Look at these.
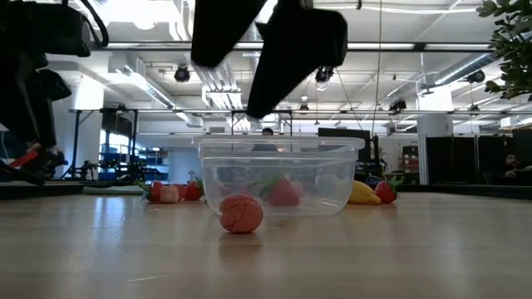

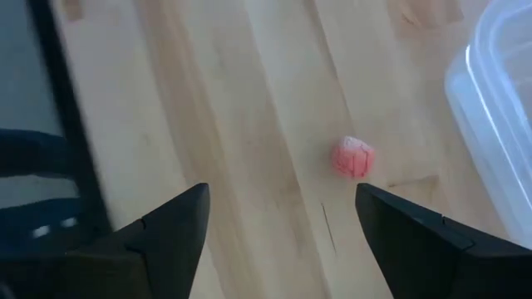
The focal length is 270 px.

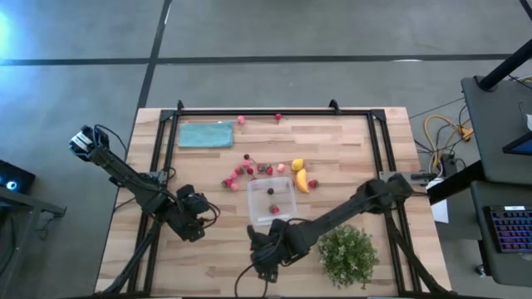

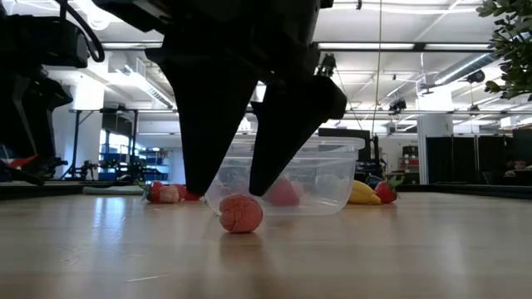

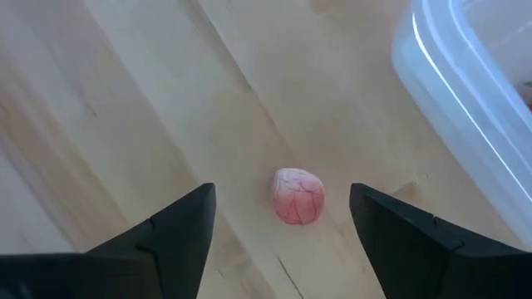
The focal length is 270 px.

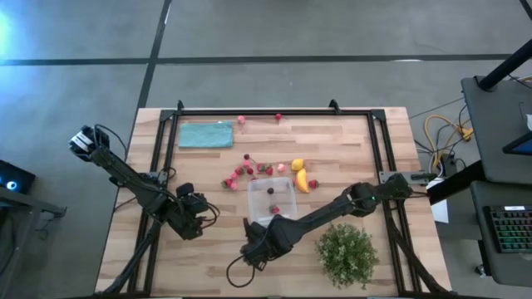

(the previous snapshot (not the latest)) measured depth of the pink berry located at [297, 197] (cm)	11
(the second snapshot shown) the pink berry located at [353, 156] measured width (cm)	2
